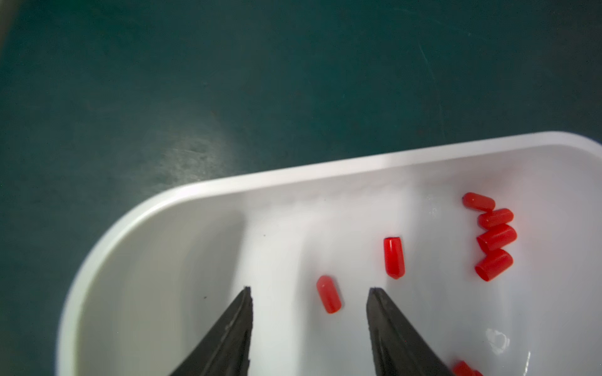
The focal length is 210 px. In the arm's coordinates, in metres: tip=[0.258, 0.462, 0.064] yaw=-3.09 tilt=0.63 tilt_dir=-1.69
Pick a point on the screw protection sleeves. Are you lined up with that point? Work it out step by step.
Screw protection sleeves: pixel (328, 294)
Where the gripper would land if lowered vertically: (297, 275)
Gap right in the image ~ 0.020 m
Gap up in the image ~ -0.011 m
Image right, in the arm's axes = (cos(yaw), sin(yaw)) = (cos(-3.09), sin(-3.09)) = (-0.999, -0.052)
Image up, in the arm's axes = (-sin(yaw), cos(yaw)) = (0.052, -0.999)
Move = gap right * image right + gap up * image up = 0.020 * (-0.999, -0.052) + (-0.011) * (0.052, -0.999) = (-0.021, 0.010) m
Target = tip + move = (0.258, 0.462) + (-0.021, 0.010) = (0.237, 0.472) m
Length of the move = sqrt((-0.021)**2 + 0.010**2) = 0.023 m
Lined up (within 0.02 m)? 0.023 >= 0.02, so no
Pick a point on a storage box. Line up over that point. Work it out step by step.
Storage box: pixel (293, 175)
Where the gripper would land if lowered vertically: (297, 275)
Gap right in the image ~ -0.008 m
Gap up in the image ~ 0.052 m
Image right, in the arm's axes = (cos(yaw), sin(yaw)) = (cos(-3.09), sin(-3.09)) = (-0.999, -0.052)
Image up, in the arm's axes = (-sin(yaw), cos(yaw)) = (0.052, -0.999)
Move = gap right * image right + gap up * image up = -0.008 * (-0.999, -0.052) + 0.052 * (0.052, -0.999) = (0.011, -0.052) m
Target = tip + move = (0.258, 0.462) + (0.011, -0.052) = (0.269, 0.410) m
Length of the move = sqrt(0.011**2 + (-0.052)**2) = 0.053 m
Already lined up (within 0.02 m)? 0.053 >= 0.02, so no
